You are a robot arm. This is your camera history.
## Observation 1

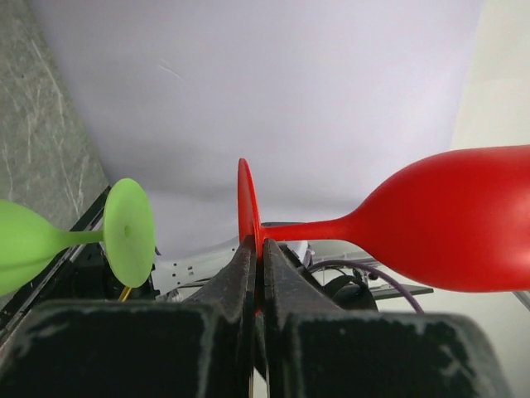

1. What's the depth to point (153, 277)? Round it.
I'd say 0.55 m.
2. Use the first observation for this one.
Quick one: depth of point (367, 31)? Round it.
0.66 m or so.
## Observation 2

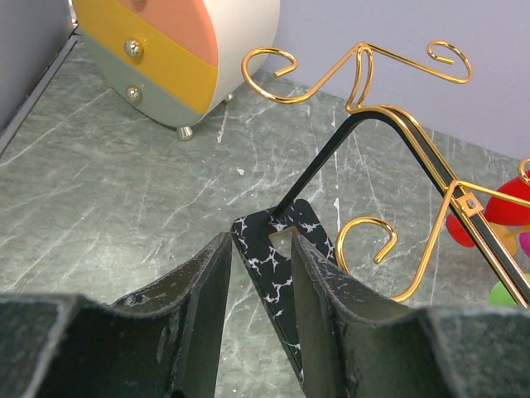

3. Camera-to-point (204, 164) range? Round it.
0.52 m from the camera.
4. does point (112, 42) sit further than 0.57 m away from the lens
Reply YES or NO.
NO.
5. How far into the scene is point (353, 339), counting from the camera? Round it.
It's about 0.06 m away.
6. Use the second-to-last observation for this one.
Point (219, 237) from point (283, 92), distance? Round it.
0.43 m or so.
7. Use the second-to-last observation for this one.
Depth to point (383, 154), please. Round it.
It's roughly 0.83 m from the lens.
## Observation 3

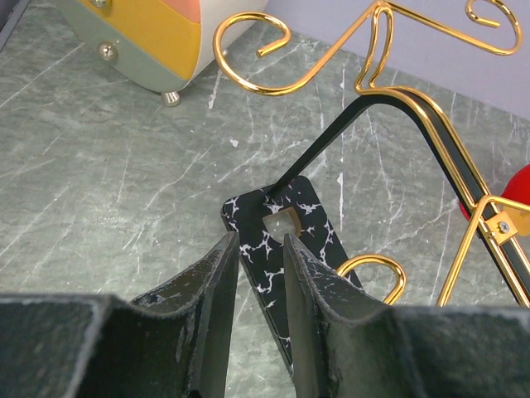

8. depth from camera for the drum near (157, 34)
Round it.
The depth is 0.34 m.
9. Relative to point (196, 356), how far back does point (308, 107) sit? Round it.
0.47 m farther.
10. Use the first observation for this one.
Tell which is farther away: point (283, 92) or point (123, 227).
Point (283, 92).
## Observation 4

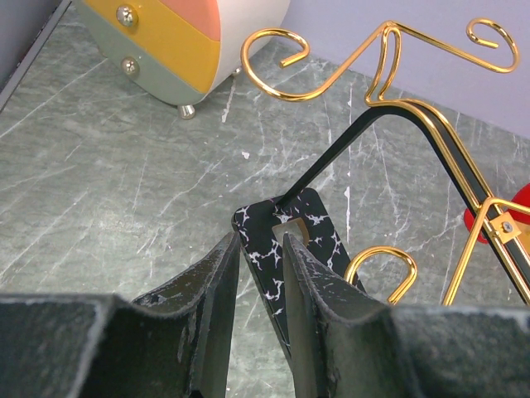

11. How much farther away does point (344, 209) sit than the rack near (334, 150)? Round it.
That's about 0.20 m.
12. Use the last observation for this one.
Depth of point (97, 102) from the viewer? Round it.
The camera is 0.46 m from point (97, 102).
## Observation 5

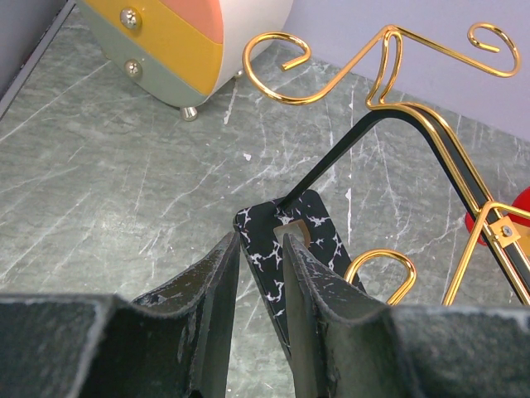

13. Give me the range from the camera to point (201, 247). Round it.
0.42 m.
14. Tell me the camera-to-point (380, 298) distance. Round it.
Estimated at 0.48 m.
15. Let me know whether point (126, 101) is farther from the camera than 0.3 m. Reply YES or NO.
YES.
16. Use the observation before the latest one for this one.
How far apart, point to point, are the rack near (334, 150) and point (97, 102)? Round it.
Close to 0.35 m.
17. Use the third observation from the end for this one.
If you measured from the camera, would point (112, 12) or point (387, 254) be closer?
Point (112, 12) is the nearer one.
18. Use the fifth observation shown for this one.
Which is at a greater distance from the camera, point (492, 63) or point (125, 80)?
Point (492, 63) is deeper.
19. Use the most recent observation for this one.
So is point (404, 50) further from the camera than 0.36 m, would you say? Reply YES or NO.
YES.
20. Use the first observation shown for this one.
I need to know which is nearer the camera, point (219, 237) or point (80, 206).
It's point (80, 206).
